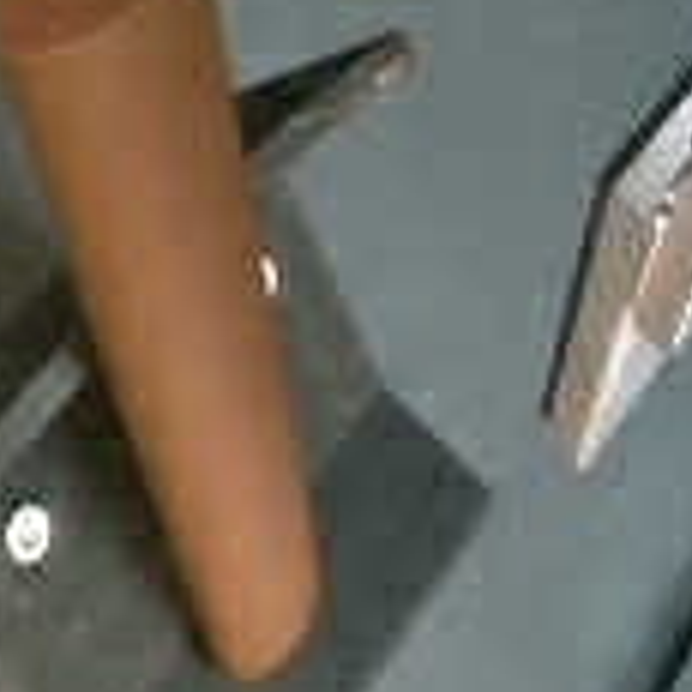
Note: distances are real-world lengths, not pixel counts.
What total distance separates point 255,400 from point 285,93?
61 millimetres

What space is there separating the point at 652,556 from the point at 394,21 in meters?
0.183

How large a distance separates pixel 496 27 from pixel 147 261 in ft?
0.635

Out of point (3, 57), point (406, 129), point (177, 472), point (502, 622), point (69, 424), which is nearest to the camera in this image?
point (3, 57)

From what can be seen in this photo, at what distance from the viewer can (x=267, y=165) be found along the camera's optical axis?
0.630 ft

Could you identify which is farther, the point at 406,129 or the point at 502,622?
the point at 502,622

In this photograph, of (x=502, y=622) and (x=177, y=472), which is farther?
(x=502, y=622)

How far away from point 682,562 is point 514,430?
0.101m

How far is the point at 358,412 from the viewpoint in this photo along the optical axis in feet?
0.886

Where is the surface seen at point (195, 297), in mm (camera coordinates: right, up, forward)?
(-25, 6, 152)

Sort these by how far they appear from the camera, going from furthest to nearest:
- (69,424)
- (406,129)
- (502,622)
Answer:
(502,622) > (406,129) > (69,424)

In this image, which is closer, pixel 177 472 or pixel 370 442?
pixel 177 472

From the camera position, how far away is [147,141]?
13.0 centimetres

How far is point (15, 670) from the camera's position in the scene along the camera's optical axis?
21.6 cm

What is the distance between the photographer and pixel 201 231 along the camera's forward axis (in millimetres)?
146

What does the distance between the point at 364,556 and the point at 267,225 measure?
7.1cm

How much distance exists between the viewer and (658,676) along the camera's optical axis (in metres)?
0.362

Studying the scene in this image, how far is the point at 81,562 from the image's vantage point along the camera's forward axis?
22.5 cm

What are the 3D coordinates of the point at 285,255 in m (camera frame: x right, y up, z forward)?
(-0.016, 0.018, 0.256)

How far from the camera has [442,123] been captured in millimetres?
294

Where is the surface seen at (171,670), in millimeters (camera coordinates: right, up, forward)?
(-44, -62, 237)

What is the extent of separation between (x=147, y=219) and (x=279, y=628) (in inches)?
4.31

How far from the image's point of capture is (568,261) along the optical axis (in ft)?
1.072
